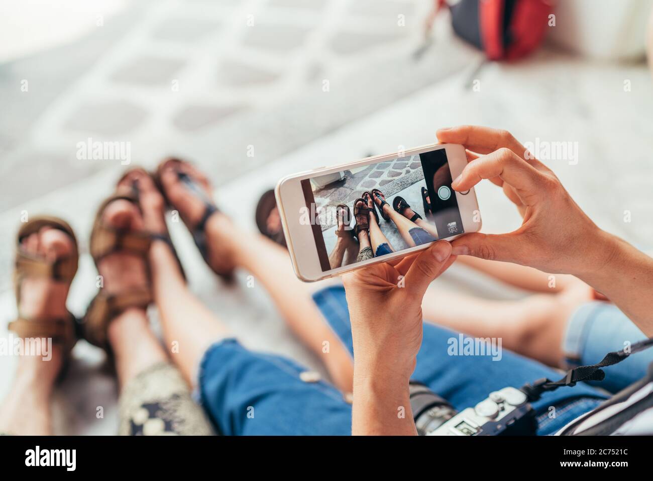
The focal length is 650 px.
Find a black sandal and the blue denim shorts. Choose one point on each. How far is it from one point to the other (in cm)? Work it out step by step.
Black sandal: pixel (205, 217), depth: about 87.2 cm
Blue denim shorts: pixel (326, 410), depth: about 60.5 cm
Offset across the image: about 24.8 cm
Depth offset = 87.2 - 60.5 = 26.7 cm
Distance = sqrt(offset across the image^2 + depth offset^2) = sqrt(24.8^2 + 26.7^2) = 36.4 cm
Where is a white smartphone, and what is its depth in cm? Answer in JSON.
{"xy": [381, 226], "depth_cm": 52.1}
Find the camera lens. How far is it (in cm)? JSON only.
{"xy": [428, 408], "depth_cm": 56.2}
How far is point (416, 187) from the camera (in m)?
0.530
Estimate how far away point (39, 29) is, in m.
1.184
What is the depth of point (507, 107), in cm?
104.4
